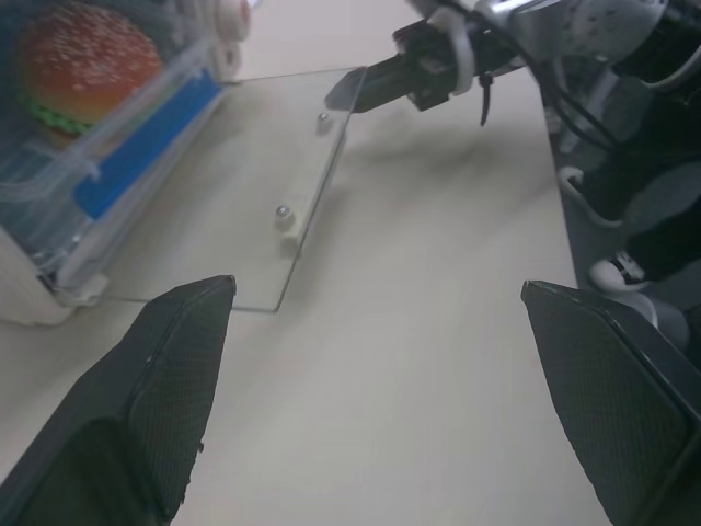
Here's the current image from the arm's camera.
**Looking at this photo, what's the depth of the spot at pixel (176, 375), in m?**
Roughly 0.069 meters

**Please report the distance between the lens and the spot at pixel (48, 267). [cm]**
Roughly 23.8 centimeters

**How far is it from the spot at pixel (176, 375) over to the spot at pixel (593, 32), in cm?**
Roughly 36.8 centimeters

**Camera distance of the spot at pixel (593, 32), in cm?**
Roughly 31.1 centimeters

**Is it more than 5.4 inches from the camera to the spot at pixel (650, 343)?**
No

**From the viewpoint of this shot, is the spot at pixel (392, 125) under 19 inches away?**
Yes

